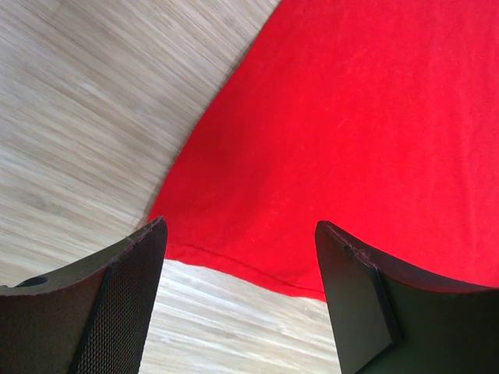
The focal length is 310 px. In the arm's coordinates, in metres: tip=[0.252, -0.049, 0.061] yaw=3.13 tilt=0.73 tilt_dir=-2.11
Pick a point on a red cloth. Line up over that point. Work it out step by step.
Red cloth: pixel (354, 120)
Where the gripper would land: (211, 199)
Gap right in the picture ≈ 0.108 m
Gap up in the picture ≈ 0.047 m
Picture right, in the arm's axes = (cos(yaw), sin(yaw)) = (cos(3.13), sin(3.13)) = (-1.000, 0.012)
Picture up, in the arm's axes = (-sin(yaw), cos(yaw)) = (-0.012, -1.000)
Move = gap right × picture right + gap up × picture up = 0.108 × (-1.000, 0.012) + 0.047 × (-0.012, -1.000) = (-0.109, -0.046) m
Target = tip + move = (0.252, -0.049) + (-0.109, -0.046) = (0.143, -0.095) m
Length of the move = √((-0.109)² + (-0.046)²) = 0.118 m
Lined up to begin with (within 0.02 m)? 0.118 ≥ 0.02, so no
